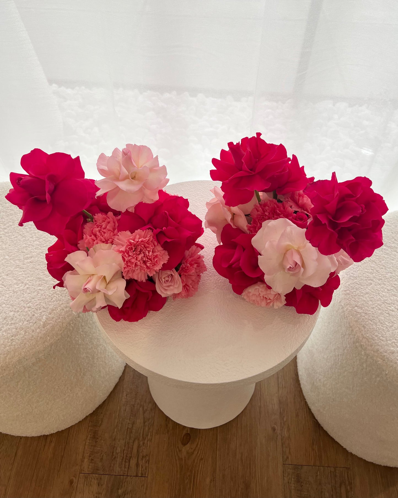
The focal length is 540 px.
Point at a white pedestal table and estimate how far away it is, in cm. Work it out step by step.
Pixel: (208, 340)
Edges: (198, 428), (214, 182)
Span in pixels = sqrt((214 - 198)^2 + (428 - 182)^2) = 247 px
True span: about 42.7 cm
Depth = focal length * true span / span in pixels = 540 * 42.7 / 247 = 93.4 cm
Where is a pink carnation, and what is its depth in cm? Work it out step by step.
Pixel: (140, 253)
Edges: (122, 231), (155, 272)
Span in pixels = sqrt((155 - 122)^2 + (272 - 231)^2) = 53 px
True span: about 8.1 cm
Depth = focal length * true span / span in pixels = 540 * 8.1 / 53 = 82.5 cm
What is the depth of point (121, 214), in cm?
87.3
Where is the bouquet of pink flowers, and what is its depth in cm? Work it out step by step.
Pixel: (112, 230)
Edges: (22, 159), (192, 295)
Span in pixels = sqrt((192 - 22)^2 + (295 - 159)^2) = 218 px
True span: about 33.8 cm
Depth = focal length * true span / span in pixels = 540 * 33.8 / 218 = 83.7 cm
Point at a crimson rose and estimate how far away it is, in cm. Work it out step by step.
Pixel: (256, 171)
Edges: (210, 171), (312, 179)
Span in pixels = sqrt((312 - 210)^2 + (179 - 171)^2) = 102 px
True span: about 15.7 cm
Depth = focal length * true span / span in pixels = 540 * 15.7 / 102 = 83.1 cm
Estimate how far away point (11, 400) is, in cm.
105.6
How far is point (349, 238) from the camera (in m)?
0.738
